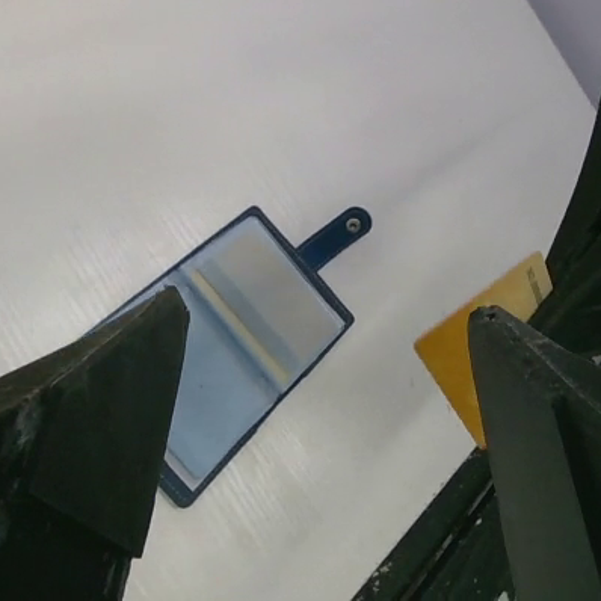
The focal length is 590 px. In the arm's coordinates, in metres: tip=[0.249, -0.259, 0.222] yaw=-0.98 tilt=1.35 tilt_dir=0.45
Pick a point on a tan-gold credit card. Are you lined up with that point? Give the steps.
Tan-gold credit card: pixel (521, 287)
Spot straight below the gripper: (125, 422)
Error right in the picture ≈ 0.086 m
Error up in the picture ≈ 0.029 m
Picture right, in the arm's axes = (cos(yaw), sin(yaw)) = (cos(-0.98), sin(-0.98)) = (0.557, -0.830)
Picture up, in the arm's axes = (-sin(yaw), cos(yaw)) = (0.830, 0.557)
Move = error right * picture right + error up * picture up = 0.086 * (0.557, -0.830) + 0.029 * (0.830, 0.557) = (0.072, -0.055) m
Goal = tip + move = (0.249, -0.259) + (0.072, -0.055) = (0.321, -0.314) m
Distance to move = sqrt(0.072^2 + (-0.055)^2) = 0.091 m
Lined up (within 0.02 m)? 0.091 >= 0.02, so no
